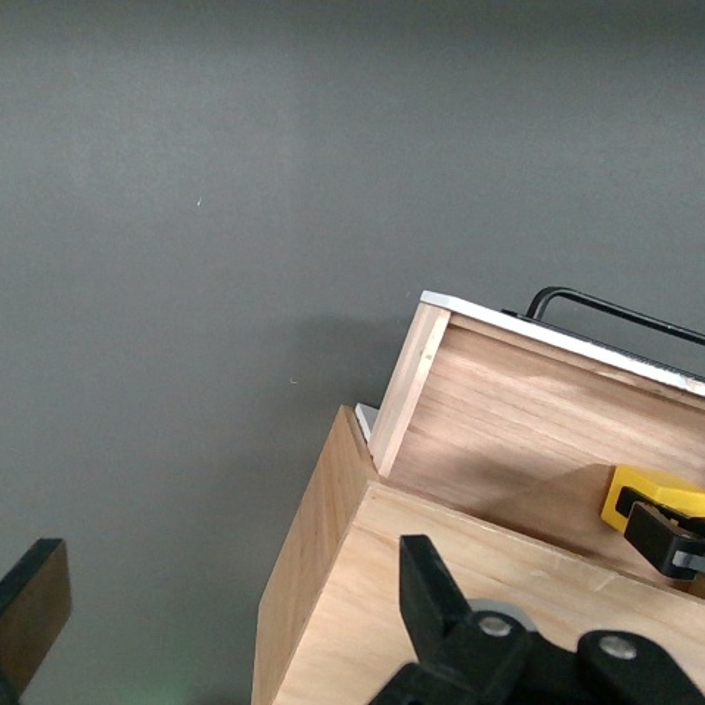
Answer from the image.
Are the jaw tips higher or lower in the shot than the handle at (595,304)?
lower

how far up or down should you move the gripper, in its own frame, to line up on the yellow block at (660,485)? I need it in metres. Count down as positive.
+0.055

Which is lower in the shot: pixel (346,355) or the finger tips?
the finger tips

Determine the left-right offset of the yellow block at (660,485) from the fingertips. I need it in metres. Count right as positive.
+0.301

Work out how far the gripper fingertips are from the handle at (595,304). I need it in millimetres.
381

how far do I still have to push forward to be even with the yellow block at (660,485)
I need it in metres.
0.255

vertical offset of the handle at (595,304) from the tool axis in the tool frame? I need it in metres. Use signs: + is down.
-0.080

